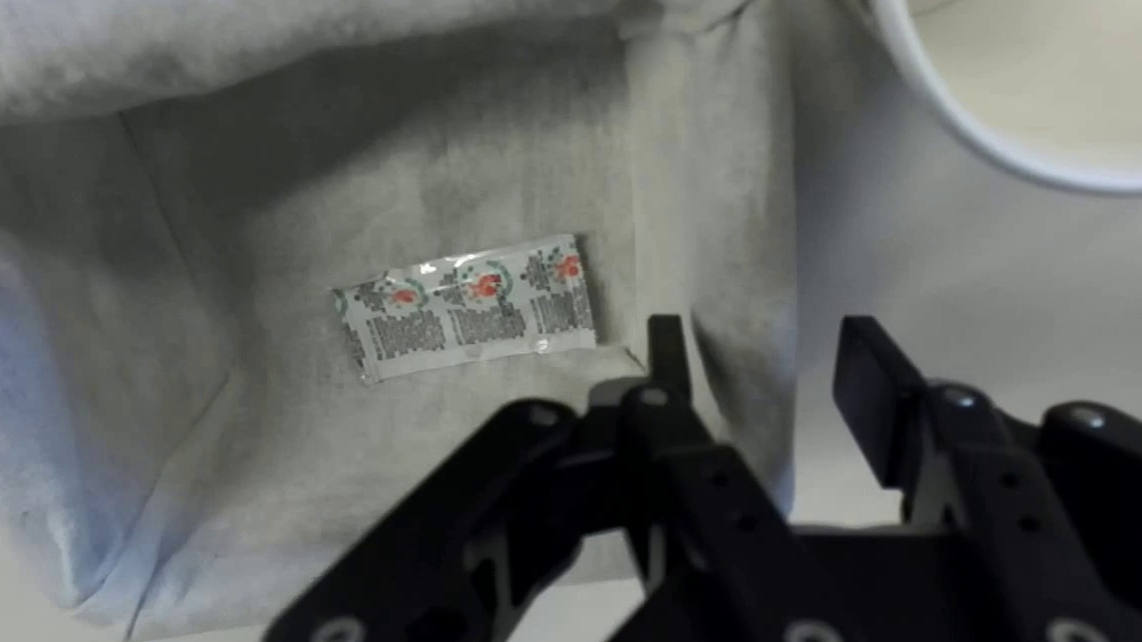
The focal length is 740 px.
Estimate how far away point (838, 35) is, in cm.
20.3
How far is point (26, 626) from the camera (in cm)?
30.2
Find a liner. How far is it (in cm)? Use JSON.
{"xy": [739, 166], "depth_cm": 13.2}
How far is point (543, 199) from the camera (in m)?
0.209
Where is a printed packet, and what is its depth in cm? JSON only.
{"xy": [469, 310], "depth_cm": 21.8}
